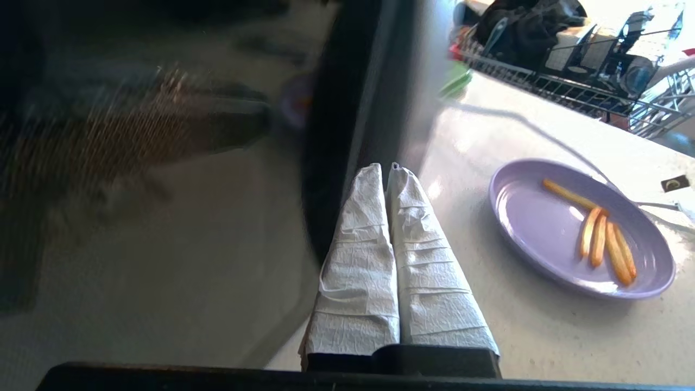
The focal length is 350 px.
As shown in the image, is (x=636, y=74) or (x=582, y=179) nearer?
(x=582, y=179)

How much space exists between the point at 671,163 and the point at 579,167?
0.661 ft

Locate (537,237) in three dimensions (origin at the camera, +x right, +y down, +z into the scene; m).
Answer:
(0.207, 0.044, 0.385)

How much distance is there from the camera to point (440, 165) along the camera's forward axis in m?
0.44

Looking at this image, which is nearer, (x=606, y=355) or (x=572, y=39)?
(x=606, y=355)

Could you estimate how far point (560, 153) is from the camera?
0.52 meters

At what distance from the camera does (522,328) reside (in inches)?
11.62

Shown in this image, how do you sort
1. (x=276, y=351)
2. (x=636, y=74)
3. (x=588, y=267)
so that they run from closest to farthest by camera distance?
(x=276, y=351)
(x=588, y=267)
(x=636, y=74)

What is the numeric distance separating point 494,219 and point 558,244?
0.247 feet

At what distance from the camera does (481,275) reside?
0.33 meters

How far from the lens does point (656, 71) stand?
2.776ft

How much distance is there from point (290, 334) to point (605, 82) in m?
1.09

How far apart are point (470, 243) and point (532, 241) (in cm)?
8.0

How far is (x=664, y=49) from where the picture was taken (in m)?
0.85

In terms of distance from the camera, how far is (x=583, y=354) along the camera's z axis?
0.29m

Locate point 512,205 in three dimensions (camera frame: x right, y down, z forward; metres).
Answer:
(0.193, 0.010, 0.413)

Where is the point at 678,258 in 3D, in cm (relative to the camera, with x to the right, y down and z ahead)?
(38.1, 7.1, 40.2)

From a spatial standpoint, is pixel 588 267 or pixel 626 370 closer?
pixel 626 370

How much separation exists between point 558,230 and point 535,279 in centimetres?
9.7

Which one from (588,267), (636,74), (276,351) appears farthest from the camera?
(636,74)

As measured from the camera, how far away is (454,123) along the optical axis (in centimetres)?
52.7

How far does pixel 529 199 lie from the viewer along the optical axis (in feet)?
1.41

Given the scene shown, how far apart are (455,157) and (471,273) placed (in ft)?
0.59
